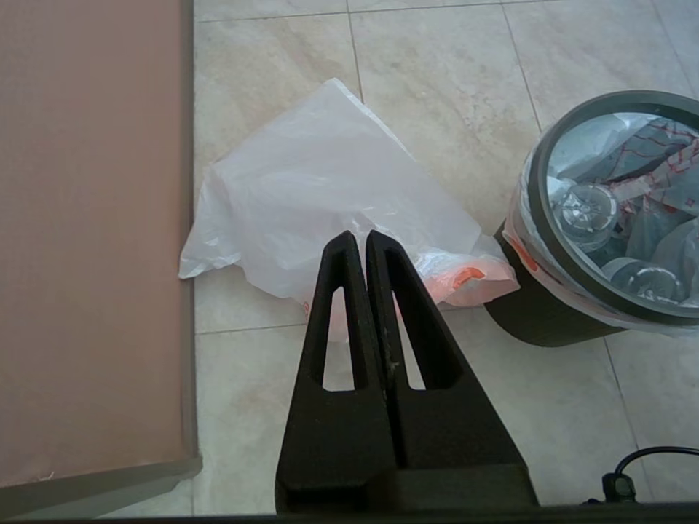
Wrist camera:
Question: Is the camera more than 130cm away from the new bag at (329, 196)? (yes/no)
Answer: No

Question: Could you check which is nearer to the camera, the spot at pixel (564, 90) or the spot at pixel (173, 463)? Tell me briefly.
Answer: The spot at pixel (173, 463), by the look of it.

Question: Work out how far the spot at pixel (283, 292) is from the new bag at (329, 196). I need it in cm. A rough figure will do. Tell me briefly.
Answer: Close to 12cm.

